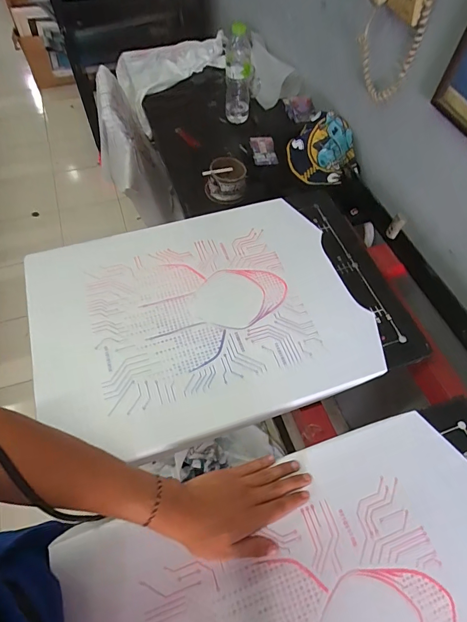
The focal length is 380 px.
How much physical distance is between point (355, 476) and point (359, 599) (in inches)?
5.20

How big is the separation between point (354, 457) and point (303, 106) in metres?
0.981

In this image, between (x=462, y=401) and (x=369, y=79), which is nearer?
(x=462, y=401)

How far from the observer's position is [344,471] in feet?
1.680

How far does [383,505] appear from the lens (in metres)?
0.485

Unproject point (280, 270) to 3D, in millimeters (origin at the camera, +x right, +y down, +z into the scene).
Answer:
(84, -74, 690)

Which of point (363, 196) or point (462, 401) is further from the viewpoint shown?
point (363, 196)

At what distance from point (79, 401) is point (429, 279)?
2.002 ft

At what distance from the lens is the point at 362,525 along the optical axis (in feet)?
1.556

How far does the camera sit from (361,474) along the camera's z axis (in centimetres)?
50.8

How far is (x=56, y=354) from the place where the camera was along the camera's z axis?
0.576m

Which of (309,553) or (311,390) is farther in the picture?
(311,390)

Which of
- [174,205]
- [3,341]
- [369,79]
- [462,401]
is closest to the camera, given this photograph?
[462,401]

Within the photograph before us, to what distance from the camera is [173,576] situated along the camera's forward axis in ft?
1.433

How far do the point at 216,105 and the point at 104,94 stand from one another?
33.0 centimetres

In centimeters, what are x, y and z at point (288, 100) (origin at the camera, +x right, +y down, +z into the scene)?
(16.5, -62.6, 113.7)

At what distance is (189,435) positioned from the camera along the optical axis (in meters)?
0.530

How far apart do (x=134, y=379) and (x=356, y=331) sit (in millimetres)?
359

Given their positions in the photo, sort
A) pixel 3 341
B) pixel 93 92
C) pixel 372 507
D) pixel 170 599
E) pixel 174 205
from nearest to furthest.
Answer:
pixel 170 599, pixel 372 507, pixel 174 205, pixel 3 341, pixel 93 92

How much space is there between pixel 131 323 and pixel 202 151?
2.542ft

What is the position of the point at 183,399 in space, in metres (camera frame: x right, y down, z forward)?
(-0.073, 0.129, 0.558)

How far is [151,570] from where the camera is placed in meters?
0.437

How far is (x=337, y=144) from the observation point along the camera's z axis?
3.136ft
